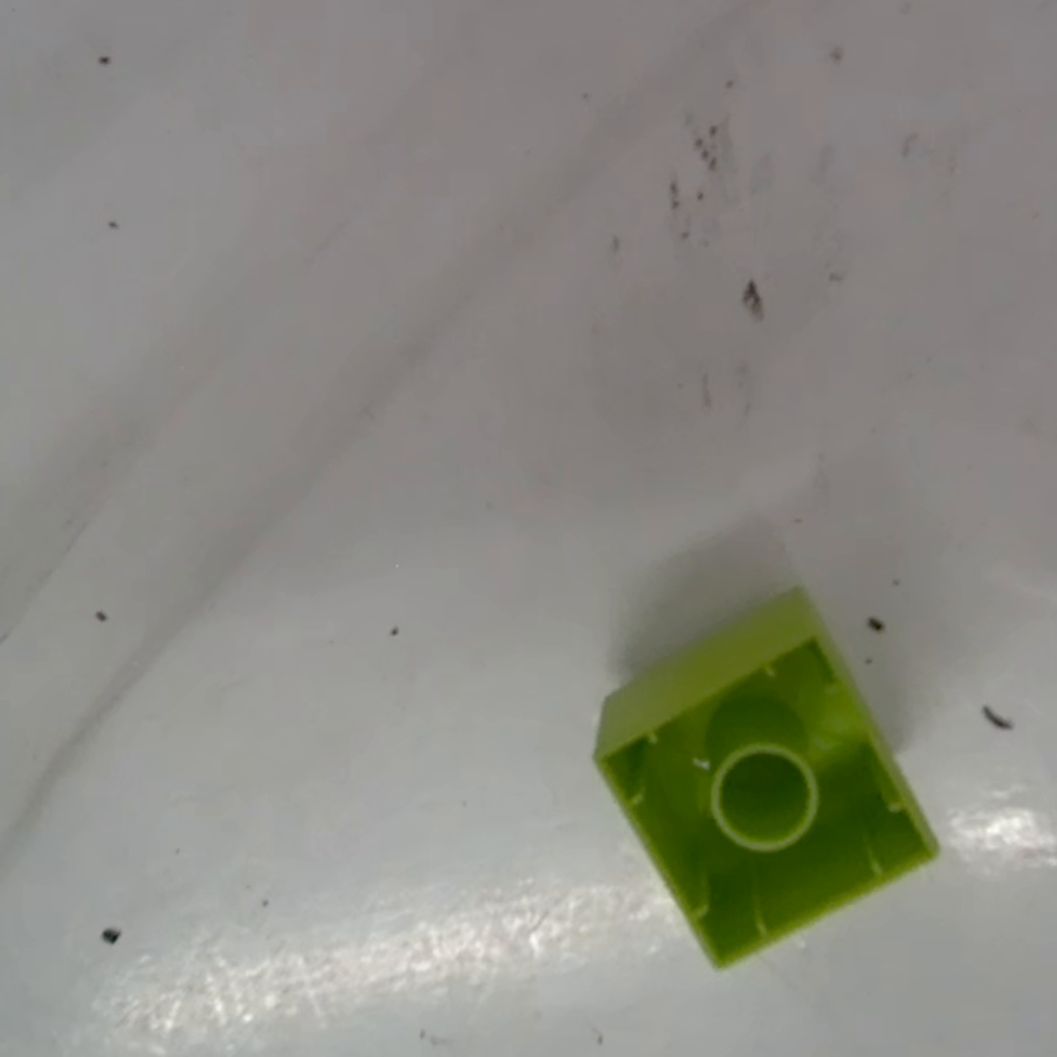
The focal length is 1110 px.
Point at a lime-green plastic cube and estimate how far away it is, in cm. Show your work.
Location: (748, 768)
Opposite edges: (645, 843), (872, 719)
Span in the image = √((872 - 645)² + (843 - 719)²) = 259 px
Real span ≈ 3.2 cm
Depth = focal length · real span / span in the image = 1110 · 3.2 / 259 = 13.7 cm
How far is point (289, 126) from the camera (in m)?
0.145
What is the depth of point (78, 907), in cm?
17.1
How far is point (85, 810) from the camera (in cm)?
16.7
